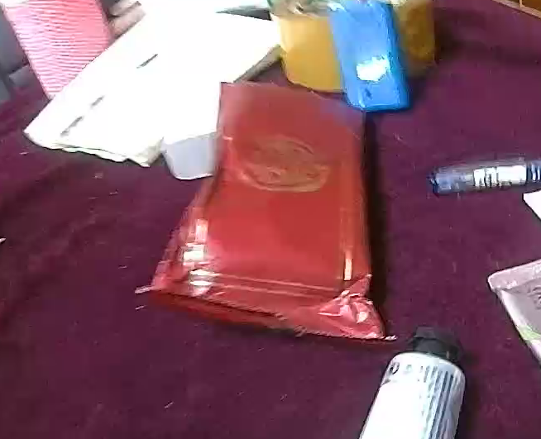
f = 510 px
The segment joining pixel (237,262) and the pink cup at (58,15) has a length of 34.9 centimetres.
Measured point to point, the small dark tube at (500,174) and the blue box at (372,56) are 10.3 centimetres apart.
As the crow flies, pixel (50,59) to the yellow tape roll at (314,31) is 25.7 centimetres.
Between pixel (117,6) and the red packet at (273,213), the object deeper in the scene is pixel (117,6).
